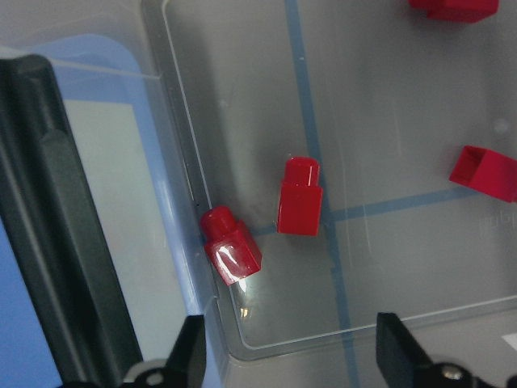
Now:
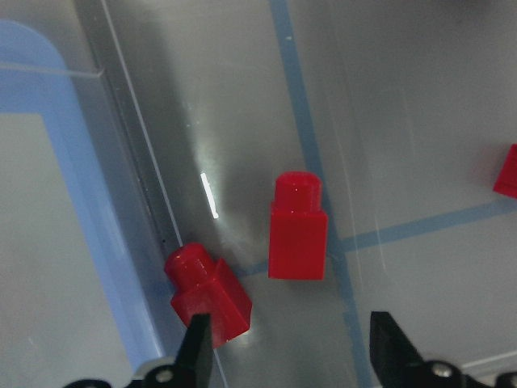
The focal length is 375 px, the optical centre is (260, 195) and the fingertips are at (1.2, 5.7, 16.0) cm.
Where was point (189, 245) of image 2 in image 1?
[218, 207]
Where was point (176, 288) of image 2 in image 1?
[208, 238]
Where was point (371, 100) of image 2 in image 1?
[363, 107]
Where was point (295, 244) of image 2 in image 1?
[297, 209]
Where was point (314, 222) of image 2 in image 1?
[312, 193]
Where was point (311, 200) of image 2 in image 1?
[311, 178]
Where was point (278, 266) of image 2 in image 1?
[284, 224]
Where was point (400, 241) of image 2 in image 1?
[377, 215]
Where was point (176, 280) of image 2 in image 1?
[207, 232]
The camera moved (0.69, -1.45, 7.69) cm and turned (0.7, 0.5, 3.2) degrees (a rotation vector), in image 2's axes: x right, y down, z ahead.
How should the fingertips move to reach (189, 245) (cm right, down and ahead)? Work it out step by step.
Match in image 1: (218, 207)
Lens distortion: small
With the camera's turn undone = (218, 207) rotated by (-0.7, -0.5, -3.2) degrees = (216, 214)
Shift in y = 214 − 245 = -31 px
Pixels from centre = 214 − 195 = 19 px
Depth = (focal length × move down − pixels from centre × move ahead) / shift = (375 × (-1.45) − 19 × 7.69) / (-31) = (-543.75 − 146.11) / (-31) = -689.86 / (-31) = 22.3 cm
Right of the camera = (x − centre x) × depth / focal length = (189 − 260) × 22.3 / 375 = -4.2 cm
Down from the camera = (y − centre y) × depth / focal length = (245 − 195) × 22.3 / 375 = 3.0 cm
Offset = (right, down, depth) − fingertips = (-4.2, 3.0, 22.3) − (1.2, 5.7, 16.0) = (-5.4, -2.7, 6.3) cm
Would closing now pinch that exact spot? no
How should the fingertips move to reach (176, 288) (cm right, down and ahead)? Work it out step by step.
Match in image 1: (208, 238)
Lens distortion: small
With the camera's turn undone = (208, 238) rotated by (-0.7, -0.5, -3.2) degrees = (207, 246)
Shift in y = 246 − 288 = -42 px
Pixels from centre = 246 − 195 = 51 px
Depth = (focal length × move down − pixels from centre × move ahead) / shift = (375 × (-1.45) − 51 × 7.69) / (-42) = (-543.75 − 392.19) / (-42) = -935.94 / (-42) = 22.3 cm
Right of the camera = (x − centre x) × depth / focal length = (176 − 260) × 22.3 / 375 = -5.0 cm
Down from the camera = (y − centre y) × depth / focal length = (288 − 195) × 22.3 / 375 = 5.5 cm
Offset = (right, down, depth) − fingertips = (-5.0, 5.5, 22.3) − (1.2, 5.7, 16.0) = (-6.2, -0.2, 6.3) cm
Would closing now pinch that exact spot? no
